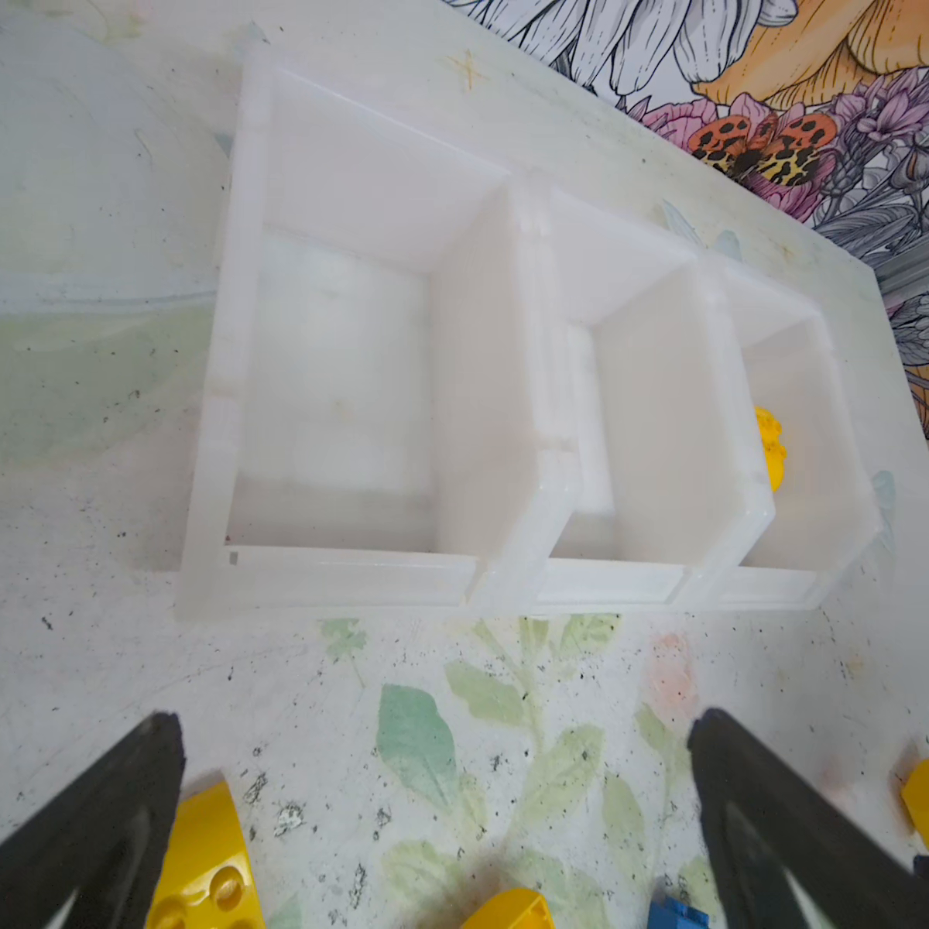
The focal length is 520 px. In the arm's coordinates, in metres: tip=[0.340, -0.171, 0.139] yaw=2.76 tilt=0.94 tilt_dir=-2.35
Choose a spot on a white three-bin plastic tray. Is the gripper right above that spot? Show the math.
White three-bin plastic tray: at (491, 369)
Where the gripper would land: (278, 707)
Error right in the image ≈ 0.064 m
Error up in the image ≈ 0.124 m
Image right, in the arm's axes = (cos(yaw), sin(yaw)) = (cos(2.76), sin(2.76)) = (-0.928, 0.372)
Image up, in the arm's axes = (-sin(yaw), cos(yaw)) = (-0.372, -0.928)
Move = error right × image right + error up × image up = 0.064 × (-0.928, 0.372) + 0.124 × (-0.372, -0.928) = (-0.106, -0.091) m
Goal = tip + move = (0.340, -0.171) + (-0.106, -0.091) = (0.234, -0.262) m
Length of the move = √((-0.106)² + (-0.091)²) = 0.140 m
Lined up (within 0.02 m)? 0.140 ≥ 0.02, so no
